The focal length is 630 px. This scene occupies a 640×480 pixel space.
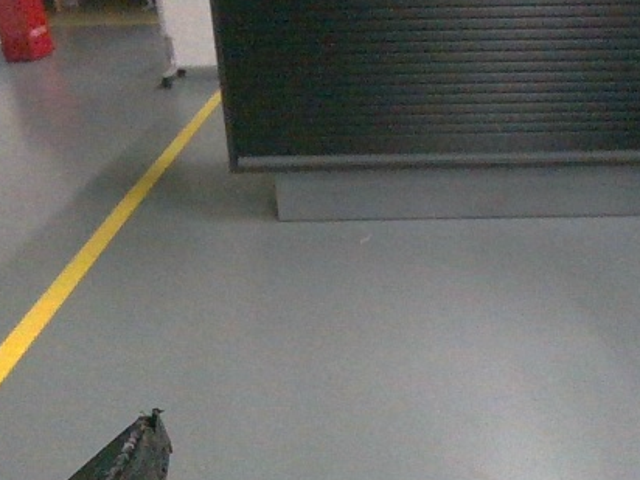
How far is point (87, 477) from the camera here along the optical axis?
8.2 centimetres

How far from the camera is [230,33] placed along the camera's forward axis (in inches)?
56.58

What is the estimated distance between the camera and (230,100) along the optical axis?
1.523 meters

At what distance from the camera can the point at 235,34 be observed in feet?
4.709

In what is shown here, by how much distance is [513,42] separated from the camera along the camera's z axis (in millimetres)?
1354

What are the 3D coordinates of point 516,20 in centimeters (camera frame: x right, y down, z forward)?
(41.3, -45.9, 133.5)

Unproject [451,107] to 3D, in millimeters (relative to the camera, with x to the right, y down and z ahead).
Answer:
(295, -295, 1425)

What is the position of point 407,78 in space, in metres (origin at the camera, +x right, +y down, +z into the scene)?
(0.195, -0.354, 1.412)

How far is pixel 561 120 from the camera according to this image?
140.7 cm

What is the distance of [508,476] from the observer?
80.8 centimetres

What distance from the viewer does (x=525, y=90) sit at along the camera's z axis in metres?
1.389

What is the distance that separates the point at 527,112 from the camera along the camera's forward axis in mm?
1408
